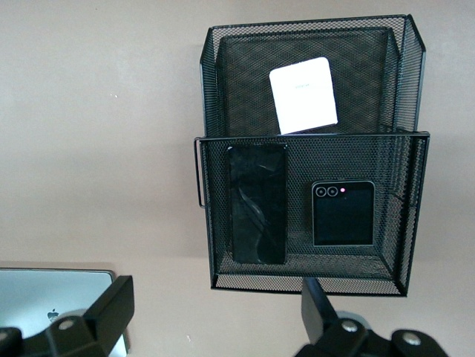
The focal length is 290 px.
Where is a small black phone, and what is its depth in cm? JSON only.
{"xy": [344, 204], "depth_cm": 33.7}
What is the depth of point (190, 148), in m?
0.490
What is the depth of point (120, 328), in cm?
13.3
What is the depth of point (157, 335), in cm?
60.8
